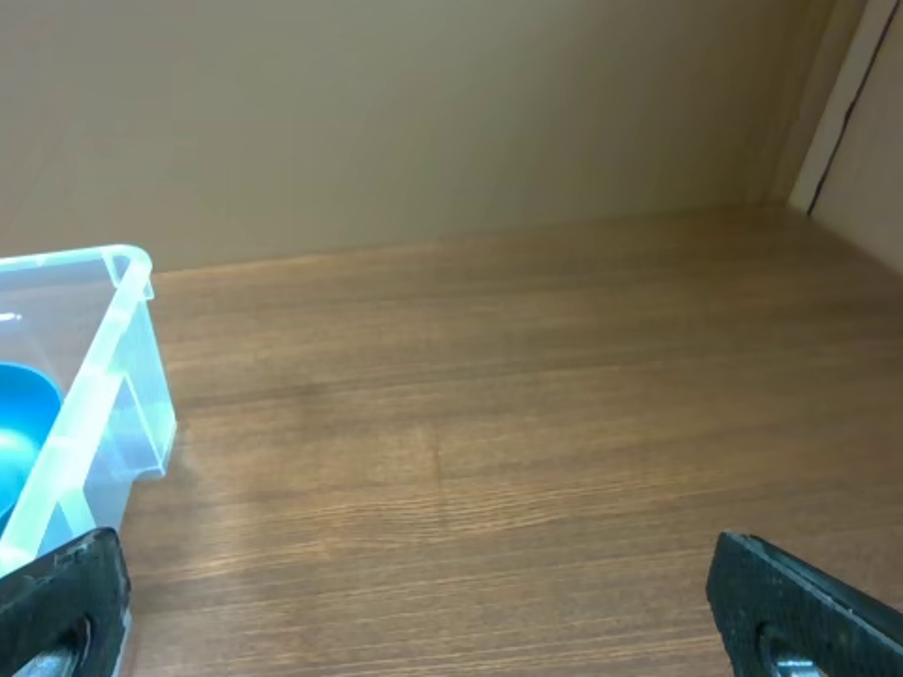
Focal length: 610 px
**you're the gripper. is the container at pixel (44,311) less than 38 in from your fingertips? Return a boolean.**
True

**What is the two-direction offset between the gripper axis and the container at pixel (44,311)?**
10.6 in to the left / 3.4 in down

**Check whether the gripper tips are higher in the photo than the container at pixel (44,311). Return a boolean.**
False

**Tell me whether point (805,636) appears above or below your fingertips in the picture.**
Below

